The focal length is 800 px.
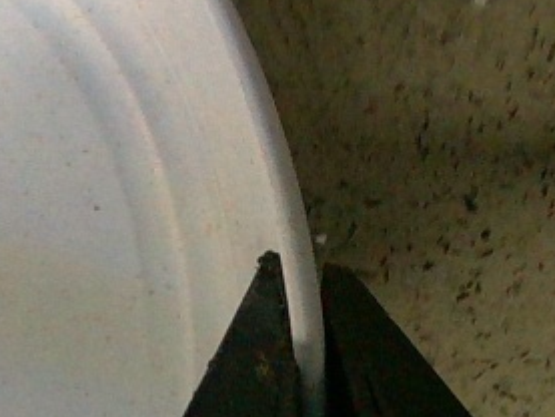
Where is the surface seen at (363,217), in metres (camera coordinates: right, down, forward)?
(0.018, 0.002, 0.171)

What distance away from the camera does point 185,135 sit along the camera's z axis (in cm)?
11.8

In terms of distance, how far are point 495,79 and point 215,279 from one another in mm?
84

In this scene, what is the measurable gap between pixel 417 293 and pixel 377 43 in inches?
2.11

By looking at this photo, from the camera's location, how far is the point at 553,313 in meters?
0.166

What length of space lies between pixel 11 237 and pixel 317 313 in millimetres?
67

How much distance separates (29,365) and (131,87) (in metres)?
0.050

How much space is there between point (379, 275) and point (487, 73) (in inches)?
1.90

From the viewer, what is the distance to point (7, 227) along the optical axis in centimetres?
13.5

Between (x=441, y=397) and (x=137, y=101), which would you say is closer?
(x=441, y=397)

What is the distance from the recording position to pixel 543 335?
166mm

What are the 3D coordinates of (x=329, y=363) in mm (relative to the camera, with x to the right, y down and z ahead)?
(5, 16, 85)

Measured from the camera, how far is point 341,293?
0.093 metres

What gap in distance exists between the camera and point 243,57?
0.087 m

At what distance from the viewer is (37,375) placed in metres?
0.133

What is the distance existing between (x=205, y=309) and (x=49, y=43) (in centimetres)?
5.2

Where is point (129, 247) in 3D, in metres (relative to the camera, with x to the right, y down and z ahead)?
(-0.024, 0.006, 0.126)

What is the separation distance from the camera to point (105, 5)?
0.123 m

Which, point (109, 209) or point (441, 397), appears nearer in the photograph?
point (441, 397)

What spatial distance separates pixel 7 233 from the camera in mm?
135
